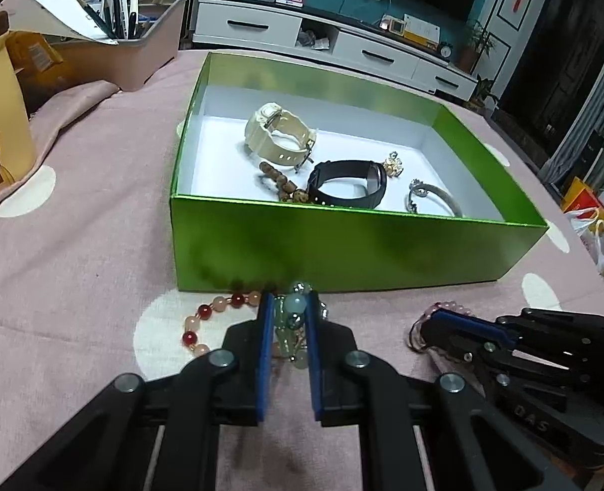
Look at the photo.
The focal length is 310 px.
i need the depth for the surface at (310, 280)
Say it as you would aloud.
Eighteen centimetres

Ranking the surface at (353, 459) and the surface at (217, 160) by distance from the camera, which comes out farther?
The surface at (217, 160)

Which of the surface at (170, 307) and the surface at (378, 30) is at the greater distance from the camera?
The surface at (378, 30)

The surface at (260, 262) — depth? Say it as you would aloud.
Sixteen centimetres

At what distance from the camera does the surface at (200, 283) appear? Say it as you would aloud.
Sixteen centimetres

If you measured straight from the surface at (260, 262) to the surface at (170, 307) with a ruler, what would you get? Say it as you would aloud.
Six centimetres

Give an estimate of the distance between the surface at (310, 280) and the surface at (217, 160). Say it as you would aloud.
Fourteen centimetres

